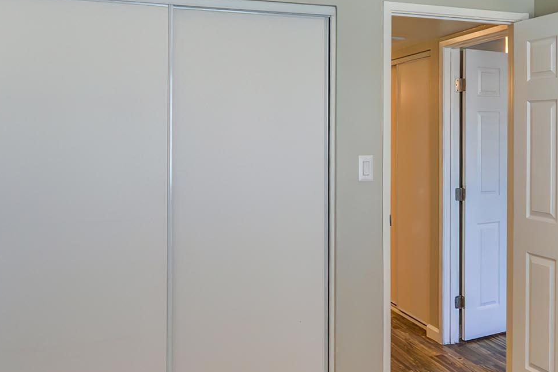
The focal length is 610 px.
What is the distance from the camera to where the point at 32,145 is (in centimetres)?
248

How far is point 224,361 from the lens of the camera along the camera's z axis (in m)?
2.74

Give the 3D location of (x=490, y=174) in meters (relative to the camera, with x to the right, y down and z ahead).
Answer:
(1.47, -0.08, 4.05)

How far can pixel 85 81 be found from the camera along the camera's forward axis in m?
2.53

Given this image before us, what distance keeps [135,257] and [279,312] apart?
68cm

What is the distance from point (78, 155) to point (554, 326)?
2233mm

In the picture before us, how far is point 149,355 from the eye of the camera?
262 centimetres

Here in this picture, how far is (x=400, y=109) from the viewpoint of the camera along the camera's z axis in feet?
15.0

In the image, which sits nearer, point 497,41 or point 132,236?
point 132,236

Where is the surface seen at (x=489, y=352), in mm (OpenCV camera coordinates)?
(1398, 1101, 3862)

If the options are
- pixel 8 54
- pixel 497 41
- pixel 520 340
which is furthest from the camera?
pixel 497 41

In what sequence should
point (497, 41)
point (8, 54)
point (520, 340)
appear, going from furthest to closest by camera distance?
point (497, 41), point (520, 340), point (8, 54)

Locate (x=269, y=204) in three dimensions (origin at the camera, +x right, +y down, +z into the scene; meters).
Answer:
(-0.03, 0.08, 2.77)

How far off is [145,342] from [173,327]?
0.40ft

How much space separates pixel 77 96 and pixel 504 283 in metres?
3.09

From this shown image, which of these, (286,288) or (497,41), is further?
(497,41)

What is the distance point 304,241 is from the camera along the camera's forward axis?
2.81 metres

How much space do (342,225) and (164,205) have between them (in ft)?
2.61

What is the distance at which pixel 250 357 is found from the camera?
9.08ft

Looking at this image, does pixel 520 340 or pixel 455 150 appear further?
pixel 455 150

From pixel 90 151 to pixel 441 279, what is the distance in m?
2.50

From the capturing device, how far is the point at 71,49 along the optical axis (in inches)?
99.0

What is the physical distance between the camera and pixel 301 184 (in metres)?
2.80
